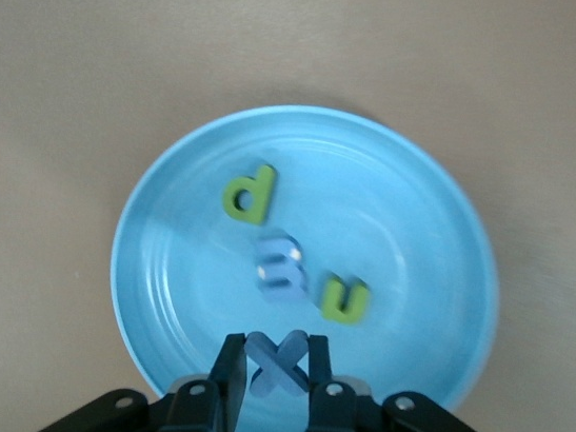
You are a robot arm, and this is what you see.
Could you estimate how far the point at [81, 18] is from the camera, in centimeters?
It's about 22.0 cm away.
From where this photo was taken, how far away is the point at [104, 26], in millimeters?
Approximately 219 mm.
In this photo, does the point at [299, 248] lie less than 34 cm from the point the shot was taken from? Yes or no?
yes
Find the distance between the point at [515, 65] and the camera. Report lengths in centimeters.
About 19.4 cm.
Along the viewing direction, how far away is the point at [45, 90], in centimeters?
It's roughly 23.2 cm from the lens.
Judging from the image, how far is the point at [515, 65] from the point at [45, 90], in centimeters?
Straight line: 24.9 cm.
